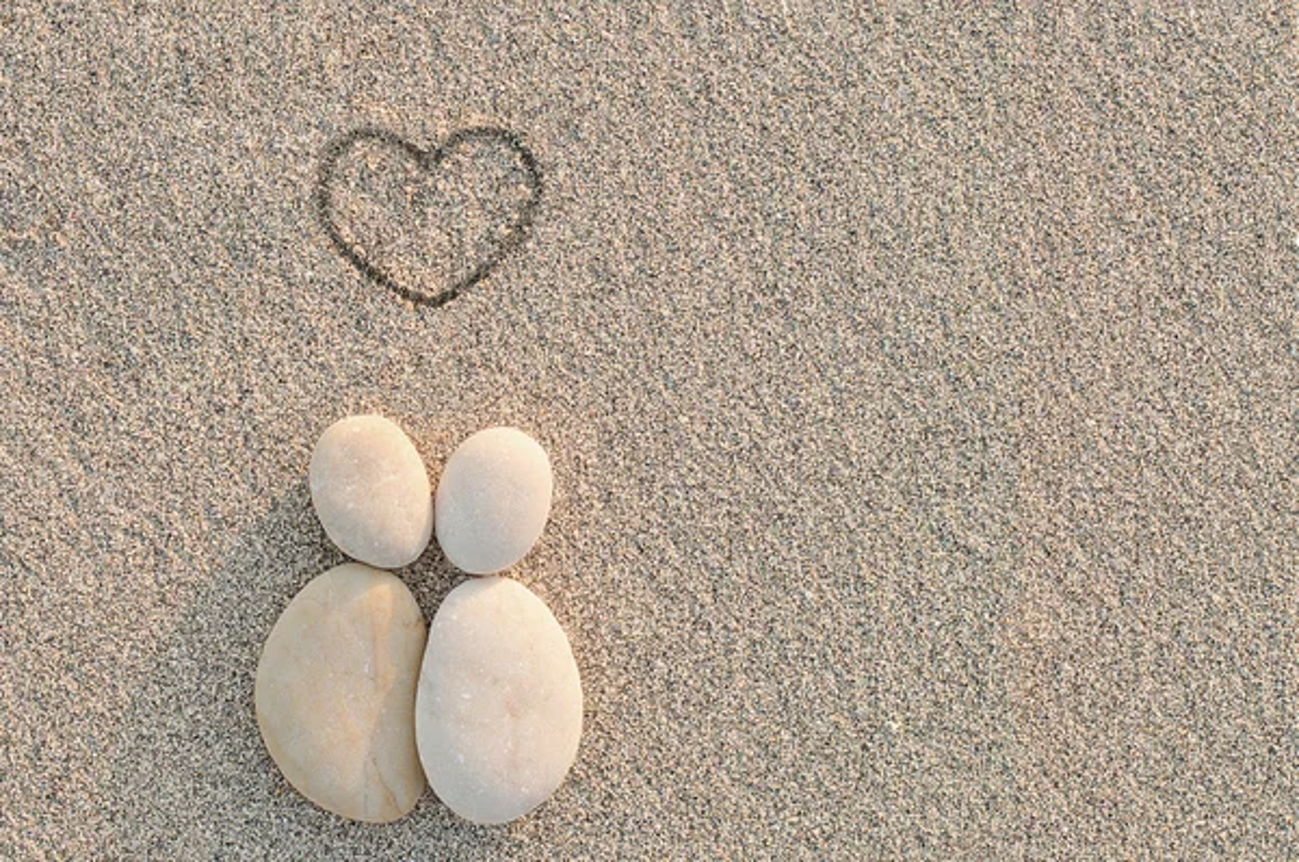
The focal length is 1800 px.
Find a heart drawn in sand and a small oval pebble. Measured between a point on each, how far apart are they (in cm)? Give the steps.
Heart drawn in sand: pixel (427, 206), depth ≈ 42.1 cm
Small oval pebble: pixel (345, 694), depth ≈ 40.2 cm
Gap across the image ≈ 11.2 cm
Depth gap = 42.1 - 40.2 = 1.9 cm
Straight-line distance = sqrt(gap across the image^2 + depth gap^2) = sqrt(11.2^2 + 1.9^2) = 11.4 cm
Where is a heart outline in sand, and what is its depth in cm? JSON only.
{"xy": [429, 167], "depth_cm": 42.3}
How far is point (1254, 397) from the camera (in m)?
0.432
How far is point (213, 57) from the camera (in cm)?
42.2
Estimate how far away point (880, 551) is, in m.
0.424
